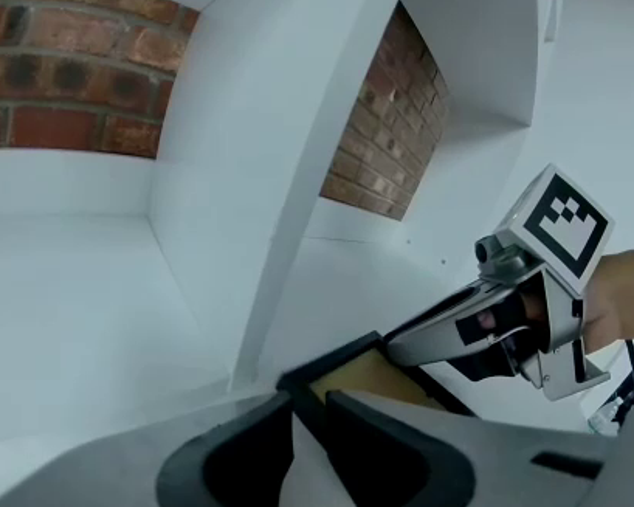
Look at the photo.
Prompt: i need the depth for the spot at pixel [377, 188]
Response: Approx. 72.3 cm.

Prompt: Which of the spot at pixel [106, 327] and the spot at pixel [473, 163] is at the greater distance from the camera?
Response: The spot at pixel [473, 163].

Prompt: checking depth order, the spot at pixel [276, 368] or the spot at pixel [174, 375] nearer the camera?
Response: The spot at pixel [174, 375].

